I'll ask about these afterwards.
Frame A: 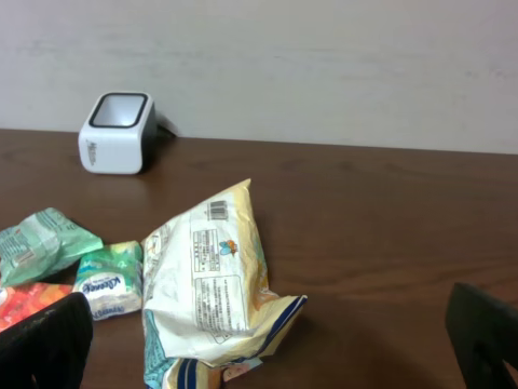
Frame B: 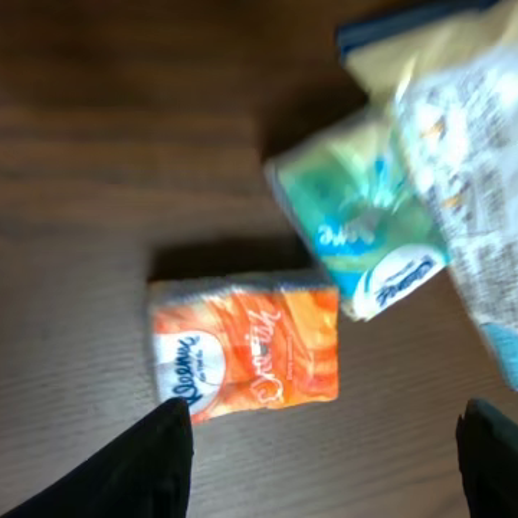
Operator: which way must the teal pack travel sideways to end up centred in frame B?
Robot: Left
